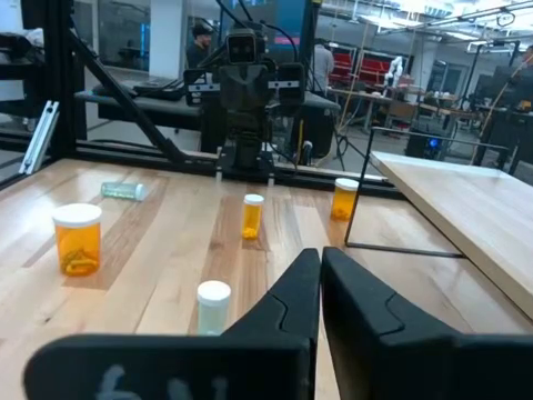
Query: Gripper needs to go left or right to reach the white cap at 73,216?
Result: Left
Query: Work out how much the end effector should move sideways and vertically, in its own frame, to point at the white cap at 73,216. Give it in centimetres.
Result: Left: 22.6 centimetres / down: 8.4 centimetres
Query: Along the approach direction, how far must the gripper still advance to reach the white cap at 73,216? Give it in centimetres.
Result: 23.4 centimetres
